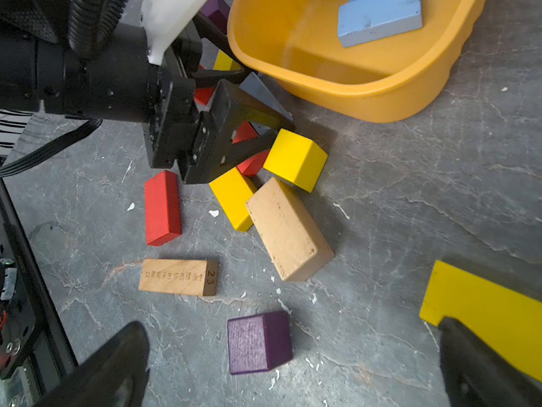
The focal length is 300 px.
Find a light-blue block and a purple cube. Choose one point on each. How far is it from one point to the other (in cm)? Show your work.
Light-blue block: pixel (380, 15), depth ≈ 22.1 cm
Purple cube: pixel (258, 335), depth ≈ 18.0 cm
Gap in the image plane ≈ 21.5 cm
Depth gap = 22.1 - 18.0 = 4.1 cm
Total distance = sqrt(gap in the image plane^2 + depth gap^2) = sqrt(21.5^2 + 4.1^2) = 21.9 cm
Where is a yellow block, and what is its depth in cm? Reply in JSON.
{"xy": [529, 331], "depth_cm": 13.6}
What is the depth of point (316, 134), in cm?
23.8
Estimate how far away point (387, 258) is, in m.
0.187
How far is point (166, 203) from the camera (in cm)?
27.4
